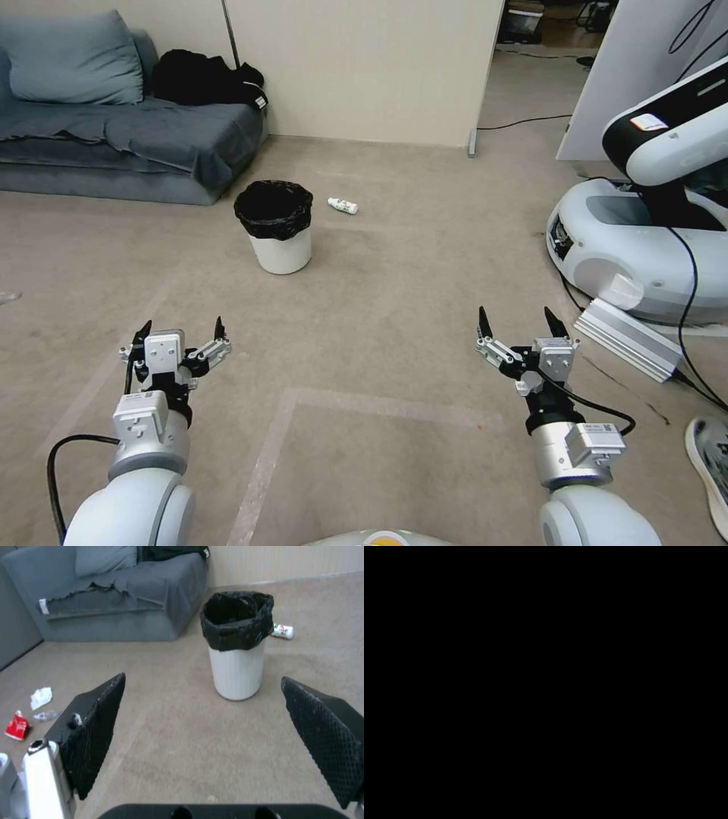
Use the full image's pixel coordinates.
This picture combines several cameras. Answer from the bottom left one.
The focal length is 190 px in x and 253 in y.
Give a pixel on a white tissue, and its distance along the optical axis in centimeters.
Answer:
[40, 696], 108.2 centimeters

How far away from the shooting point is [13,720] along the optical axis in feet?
3.012

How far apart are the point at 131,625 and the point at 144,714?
2.020 ft

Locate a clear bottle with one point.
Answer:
[45,716]

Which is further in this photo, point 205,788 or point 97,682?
point 97,682

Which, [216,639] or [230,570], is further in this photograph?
[230,570]

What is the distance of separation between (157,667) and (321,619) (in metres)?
0.889

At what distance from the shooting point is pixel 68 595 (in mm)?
1296

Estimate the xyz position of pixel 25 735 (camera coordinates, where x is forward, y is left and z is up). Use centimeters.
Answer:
(88.9, 75.8, -18.6)

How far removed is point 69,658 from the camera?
4.511 ft

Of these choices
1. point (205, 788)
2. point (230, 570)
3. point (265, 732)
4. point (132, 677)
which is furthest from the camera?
point (230, 570)

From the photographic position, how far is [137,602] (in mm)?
1111

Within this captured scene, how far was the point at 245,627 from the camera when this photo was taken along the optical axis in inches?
22.36

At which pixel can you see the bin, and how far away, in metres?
(237, 670), 0.665 metres

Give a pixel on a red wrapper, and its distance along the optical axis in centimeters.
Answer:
[16,725], 90.0 centimeters

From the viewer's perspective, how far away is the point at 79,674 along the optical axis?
1.178 metres

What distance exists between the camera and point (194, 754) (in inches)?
24.54

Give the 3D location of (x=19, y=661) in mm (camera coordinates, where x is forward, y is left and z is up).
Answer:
(1568, 1389, 150)

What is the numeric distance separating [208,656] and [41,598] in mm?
1532

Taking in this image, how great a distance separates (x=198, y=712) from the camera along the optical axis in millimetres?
741

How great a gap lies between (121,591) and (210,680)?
2.271 feet
